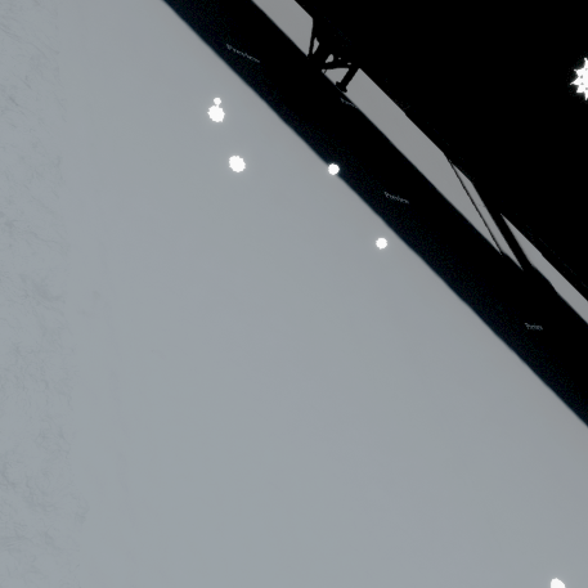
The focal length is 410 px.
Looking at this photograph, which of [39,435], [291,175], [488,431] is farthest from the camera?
[291,175]

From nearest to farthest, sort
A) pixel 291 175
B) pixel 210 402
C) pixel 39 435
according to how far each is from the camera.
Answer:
1. pixel 39 435
2. pixel 210 402
3. pixel 291 175

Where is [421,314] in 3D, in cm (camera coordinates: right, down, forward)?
(184, 32, 603)

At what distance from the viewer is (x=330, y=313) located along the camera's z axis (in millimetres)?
4942

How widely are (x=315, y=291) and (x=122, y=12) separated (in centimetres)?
481

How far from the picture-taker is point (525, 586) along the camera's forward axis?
13.9 feet

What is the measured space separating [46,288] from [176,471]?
175cm

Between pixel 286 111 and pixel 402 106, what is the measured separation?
201 cm

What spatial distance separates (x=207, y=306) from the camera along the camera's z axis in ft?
13.2

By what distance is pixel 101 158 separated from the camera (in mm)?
4332

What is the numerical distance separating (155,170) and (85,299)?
1.90m

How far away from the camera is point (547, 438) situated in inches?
240

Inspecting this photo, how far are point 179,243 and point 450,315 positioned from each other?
14.2 feet

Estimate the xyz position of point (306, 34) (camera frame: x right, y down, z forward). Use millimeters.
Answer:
(266, -5694, 9717)

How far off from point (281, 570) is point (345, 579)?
617mm

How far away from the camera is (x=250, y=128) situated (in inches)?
246

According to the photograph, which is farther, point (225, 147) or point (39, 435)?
point (225, 147)

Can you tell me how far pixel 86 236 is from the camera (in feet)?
12.2

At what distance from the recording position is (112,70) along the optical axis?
5.23 meters

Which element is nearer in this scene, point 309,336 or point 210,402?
point 210,402

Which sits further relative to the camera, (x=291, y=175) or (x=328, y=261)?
(x=291, y=175)

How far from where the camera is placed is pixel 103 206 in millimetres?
4009

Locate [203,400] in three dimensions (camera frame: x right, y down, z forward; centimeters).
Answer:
(-77, 92, 342)
